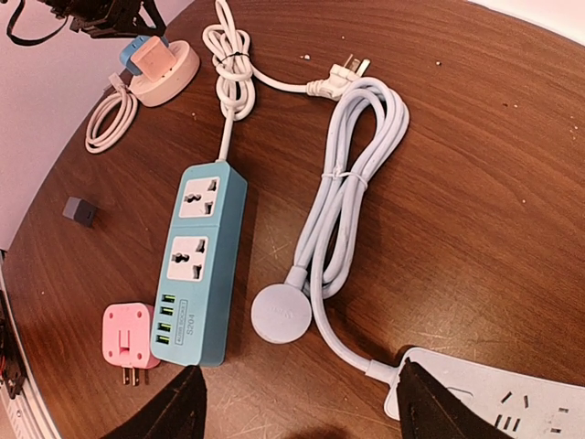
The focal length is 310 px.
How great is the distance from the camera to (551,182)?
181 millimetres

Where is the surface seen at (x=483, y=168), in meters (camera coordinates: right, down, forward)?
(0.141, -0.037, 0.204)

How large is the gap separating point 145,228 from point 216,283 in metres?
0.126

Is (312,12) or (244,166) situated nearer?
(244,166)

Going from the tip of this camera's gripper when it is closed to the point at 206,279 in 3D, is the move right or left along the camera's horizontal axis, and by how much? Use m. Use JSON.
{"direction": "left", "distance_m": 0.065}

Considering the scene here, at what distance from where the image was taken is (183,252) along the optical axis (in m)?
0.222

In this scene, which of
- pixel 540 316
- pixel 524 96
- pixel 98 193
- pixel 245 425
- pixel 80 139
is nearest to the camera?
pixel 540 316

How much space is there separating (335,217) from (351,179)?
0.092ft

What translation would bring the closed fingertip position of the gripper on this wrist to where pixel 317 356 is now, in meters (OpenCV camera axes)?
(0.012, 0.039, 0.102)

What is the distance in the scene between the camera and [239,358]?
0.210 m

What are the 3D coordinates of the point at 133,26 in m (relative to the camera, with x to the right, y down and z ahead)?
(-0.183, -0.213, 0.268)

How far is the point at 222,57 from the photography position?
0.319m

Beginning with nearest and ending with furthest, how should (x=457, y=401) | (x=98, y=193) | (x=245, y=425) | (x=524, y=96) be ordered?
(x=457, y=401), (x=245, y=425), (x=524, y=96), (x=98, y=193)

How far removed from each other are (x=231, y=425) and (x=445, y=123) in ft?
0.952

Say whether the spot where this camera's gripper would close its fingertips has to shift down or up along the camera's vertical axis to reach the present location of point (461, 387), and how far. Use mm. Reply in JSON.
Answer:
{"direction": "down", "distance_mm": 38}

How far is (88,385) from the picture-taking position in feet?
0.791

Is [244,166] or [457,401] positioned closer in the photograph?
[457,401]

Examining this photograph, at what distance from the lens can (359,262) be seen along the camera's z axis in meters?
0.210

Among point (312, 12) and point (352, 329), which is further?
point (312, 12)

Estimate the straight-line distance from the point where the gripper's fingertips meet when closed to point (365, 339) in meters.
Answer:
0.109

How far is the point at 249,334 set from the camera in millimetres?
214

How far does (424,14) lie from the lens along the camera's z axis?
28.5cm

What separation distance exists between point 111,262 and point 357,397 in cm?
27.1

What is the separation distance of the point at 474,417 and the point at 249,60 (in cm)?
35.3

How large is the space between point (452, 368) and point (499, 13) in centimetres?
37.5

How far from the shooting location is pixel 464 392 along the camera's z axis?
13.3 cm

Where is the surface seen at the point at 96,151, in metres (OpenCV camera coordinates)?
(-0.288, -0.095, 0.374)
